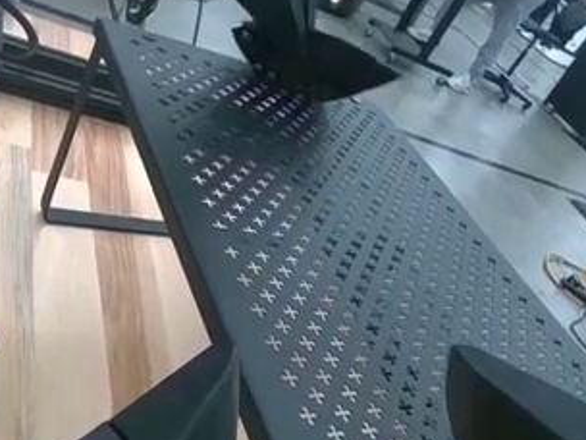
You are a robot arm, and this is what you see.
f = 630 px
The spot at pixel 369,415 lies at roughly 22.7 cm from the camera.
With the spot at pixel 56,141 set to zero depth, the spot at pixel 428,128 sits at 370.1 cm.
Of the spot at pixel 428,213 and the spot at pixel 525,45, the one with the larger depth is the spot at pixel 525,45.
Relative to the camera, the spot at pixel 507,377 sits at a depth of 8.8 cm.
In this image, the depth of the spot at pixel 251,294 is roughly 25.1 cm.
